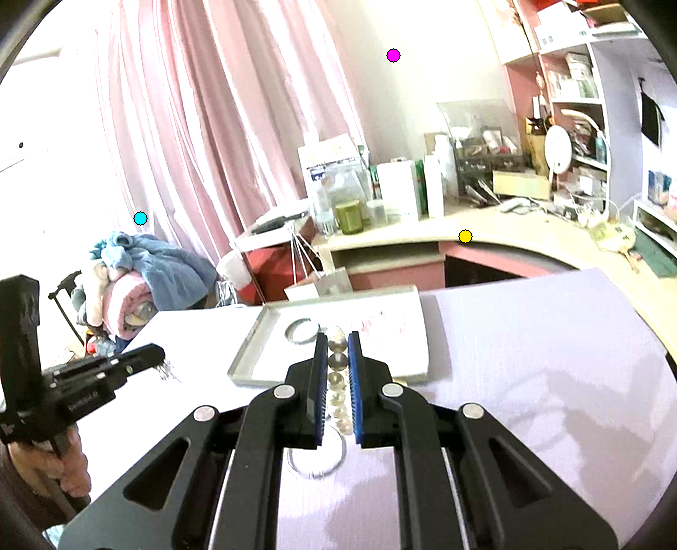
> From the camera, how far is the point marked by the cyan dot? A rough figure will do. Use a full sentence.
The point marked by the cyan dot lies at roughly 118 cm from the camera.
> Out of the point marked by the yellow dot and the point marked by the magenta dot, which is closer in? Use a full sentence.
Weighing the point marked by the yellow dot against the point marked by the magenta dot for camera distance, the nearer is the point marked by the yellow dot.
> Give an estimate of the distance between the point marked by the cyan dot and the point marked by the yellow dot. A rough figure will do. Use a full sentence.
The estimated distance from the point marked by the yellow dot to the point marked by the cyan dot is 161 cm.
